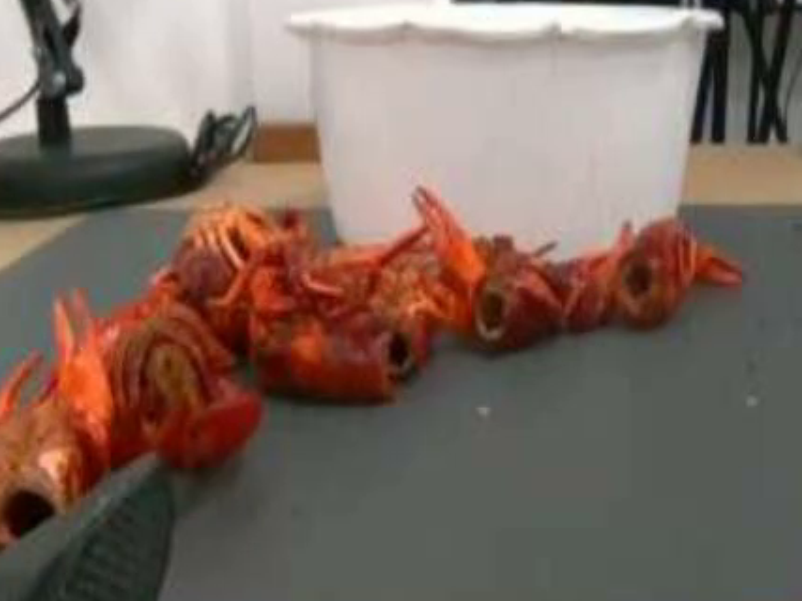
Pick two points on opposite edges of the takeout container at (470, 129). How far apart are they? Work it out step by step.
Real size ≈ 17.9 cm
Edge pixels: (318, 129), (688, 129)
Size in pixels = 688 - 318 = 370 px
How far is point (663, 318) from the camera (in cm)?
37.9
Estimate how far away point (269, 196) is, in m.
0.610
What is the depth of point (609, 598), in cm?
21.8
